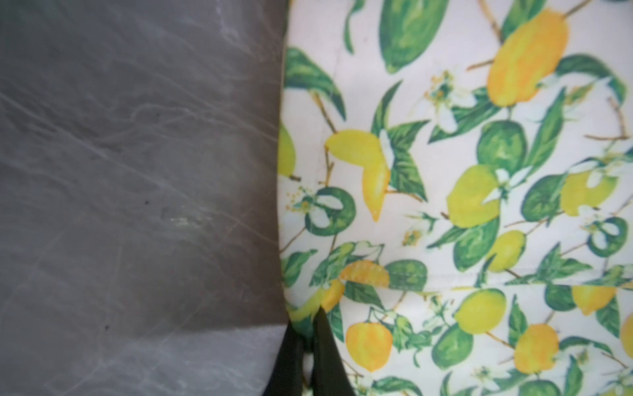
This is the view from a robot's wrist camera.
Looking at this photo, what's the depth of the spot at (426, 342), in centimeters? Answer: 9.9 cm, roughly.
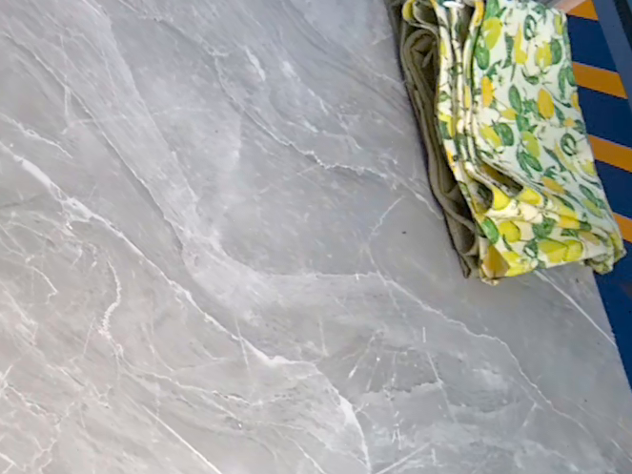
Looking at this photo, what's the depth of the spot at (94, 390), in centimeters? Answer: 30.5 cm, roughly.
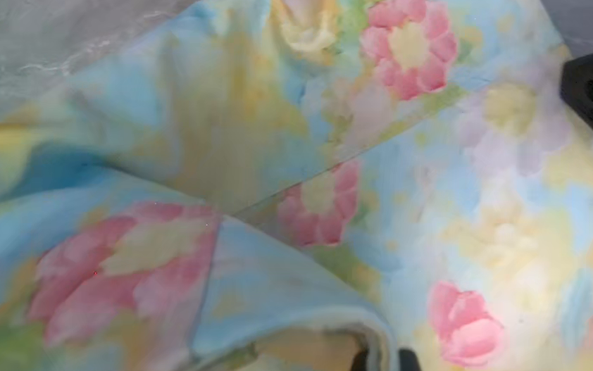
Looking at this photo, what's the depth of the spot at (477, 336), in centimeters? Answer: 20.9 cm, roughly.
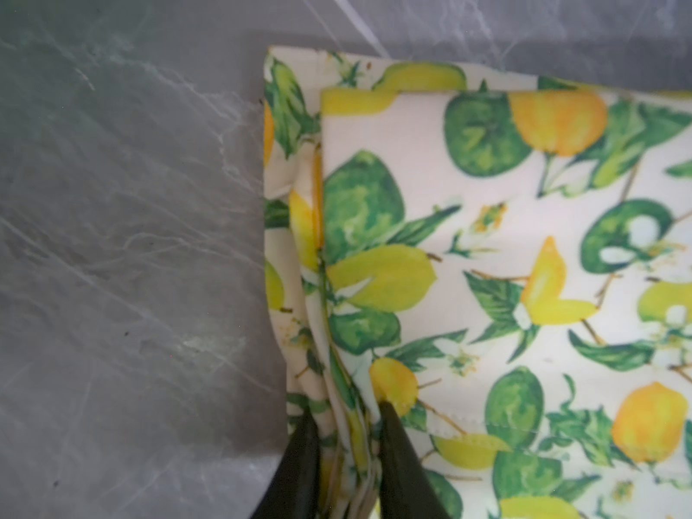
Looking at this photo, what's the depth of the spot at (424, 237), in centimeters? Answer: 7.6 cm, roughly.
